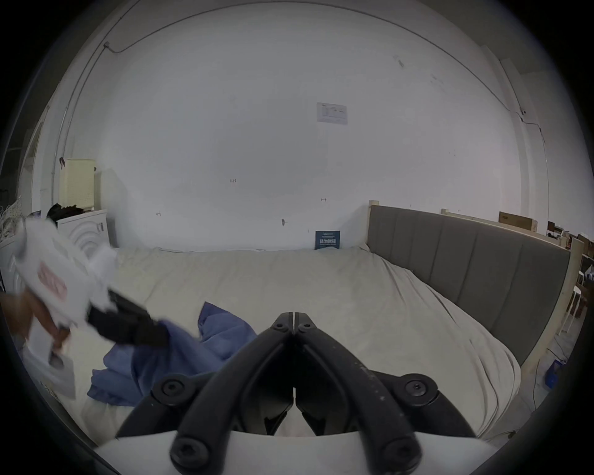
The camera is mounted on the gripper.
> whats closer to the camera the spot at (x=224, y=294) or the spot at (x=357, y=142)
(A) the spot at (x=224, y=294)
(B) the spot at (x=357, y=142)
A
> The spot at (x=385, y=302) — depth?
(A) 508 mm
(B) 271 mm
A
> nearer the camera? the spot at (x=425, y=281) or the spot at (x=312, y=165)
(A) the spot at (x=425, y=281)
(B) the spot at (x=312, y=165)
A
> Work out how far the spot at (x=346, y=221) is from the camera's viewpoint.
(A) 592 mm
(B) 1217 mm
B
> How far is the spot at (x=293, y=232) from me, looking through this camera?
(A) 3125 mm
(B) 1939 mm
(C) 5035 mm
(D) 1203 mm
D
